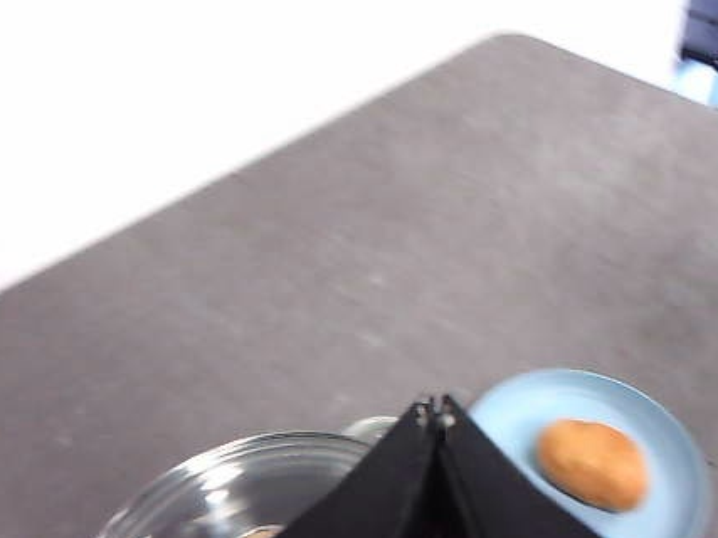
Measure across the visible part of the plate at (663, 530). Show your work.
Real size: about 20.1 cm
Opposite edges: (508, 378), (705, 526)
Apparent size = sqrt((705 - 508)^2 + (526 - 378)^2) = 246 px
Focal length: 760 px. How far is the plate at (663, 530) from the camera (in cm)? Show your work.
Depth = focal length * real size / apparent size = 760 * 20.1 / 246 = 62.1 cm
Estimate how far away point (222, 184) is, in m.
0.932
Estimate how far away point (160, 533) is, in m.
0.468
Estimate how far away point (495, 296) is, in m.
0.784
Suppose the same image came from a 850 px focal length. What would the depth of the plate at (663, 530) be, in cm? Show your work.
Depth = focal length * real size / apparent size = 850 * 20.1 / 246 = 69.5 cm
